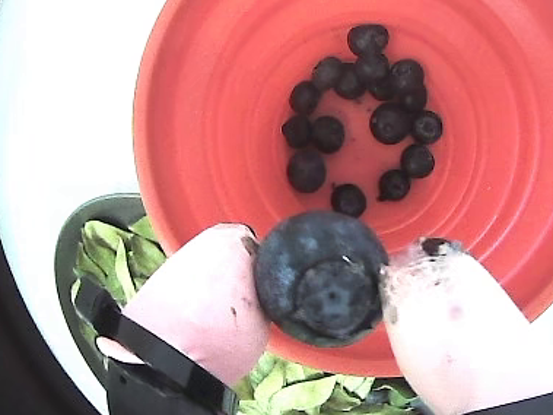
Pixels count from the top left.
Grasp planning: width of the dark blueberry at pixel (307, 173) (cm)? Answer in a sentence. I'd say 1.4cm.
